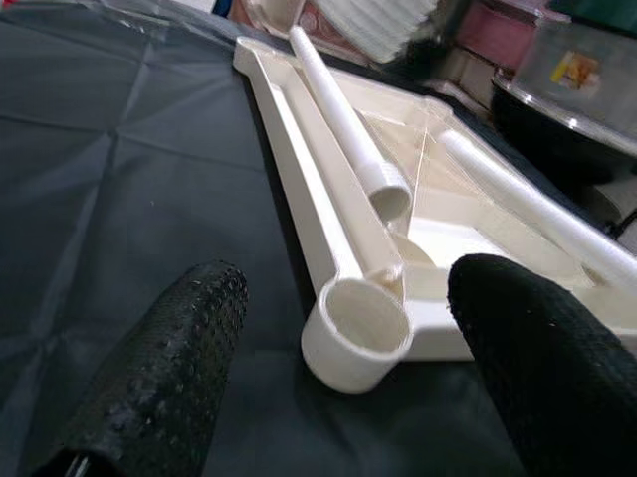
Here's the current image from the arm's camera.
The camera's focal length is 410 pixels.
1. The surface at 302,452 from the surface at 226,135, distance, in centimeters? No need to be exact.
33 centimeters
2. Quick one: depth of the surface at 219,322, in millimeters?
80 millimeters
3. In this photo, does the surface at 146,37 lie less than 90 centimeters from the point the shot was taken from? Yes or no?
Yes
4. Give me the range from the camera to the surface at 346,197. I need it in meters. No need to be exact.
0.31 meters
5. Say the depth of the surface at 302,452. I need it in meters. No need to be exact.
0.20 meters
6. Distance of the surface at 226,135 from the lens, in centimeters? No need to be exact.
43 centimeters
